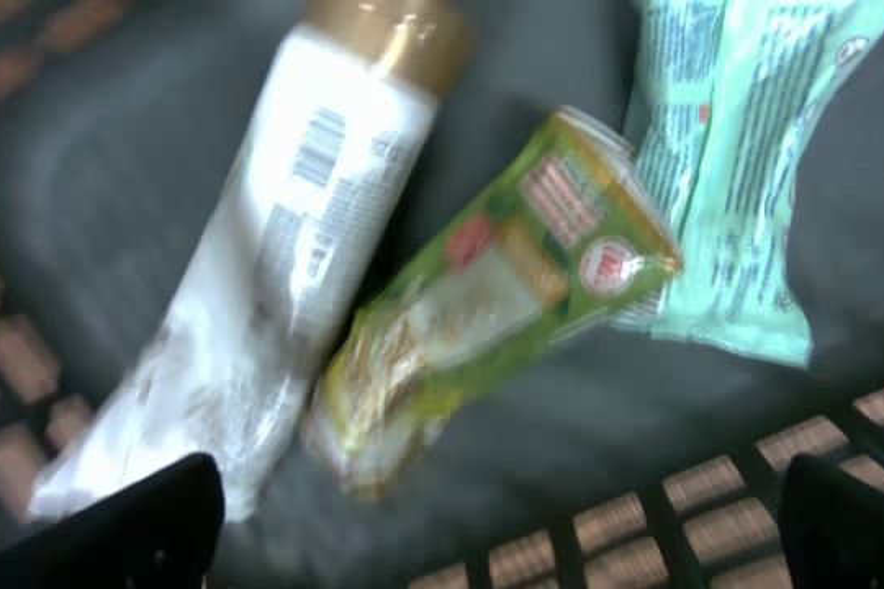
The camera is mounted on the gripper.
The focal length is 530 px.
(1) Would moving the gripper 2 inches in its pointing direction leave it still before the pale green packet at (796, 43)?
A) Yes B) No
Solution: A
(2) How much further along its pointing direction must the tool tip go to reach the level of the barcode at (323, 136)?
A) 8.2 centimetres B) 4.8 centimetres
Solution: A
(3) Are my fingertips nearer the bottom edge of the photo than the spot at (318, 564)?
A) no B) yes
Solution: A
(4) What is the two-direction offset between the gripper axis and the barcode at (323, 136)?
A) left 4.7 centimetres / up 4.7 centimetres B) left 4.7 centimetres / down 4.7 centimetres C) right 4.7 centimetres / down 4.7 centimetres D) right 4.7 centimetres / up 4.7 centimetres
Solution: A
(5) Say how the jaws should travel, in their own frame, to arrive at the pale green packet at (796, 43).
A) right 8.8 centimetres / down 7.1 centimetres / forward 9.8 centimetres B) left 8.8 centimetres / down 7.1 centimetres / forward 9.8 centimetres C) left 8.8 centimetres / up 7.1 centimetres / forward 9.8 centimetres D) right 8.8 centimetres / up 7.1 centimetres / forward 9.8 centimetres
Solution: D
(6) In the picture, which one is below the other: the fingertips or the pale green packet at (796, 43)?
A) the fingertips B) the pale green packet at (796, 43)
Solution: A
